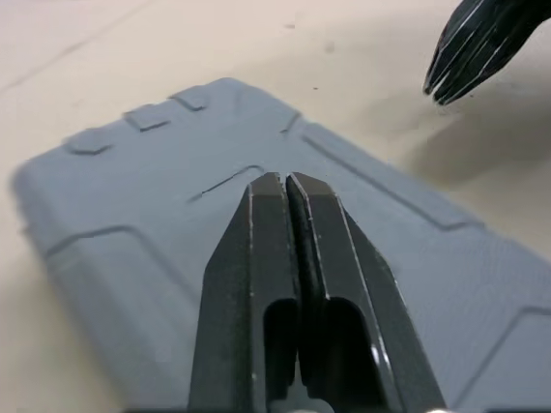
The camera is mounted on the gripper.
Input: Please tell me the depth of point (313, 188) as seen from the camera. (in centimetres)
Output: 8.2 cm
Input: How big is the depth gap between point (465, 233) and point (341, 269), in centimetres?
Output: 5.0 cm
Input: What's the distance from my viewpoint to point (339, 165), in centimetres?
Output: 13.4 cm
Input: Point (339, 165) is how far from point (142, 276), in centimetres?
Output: 7.5 cm
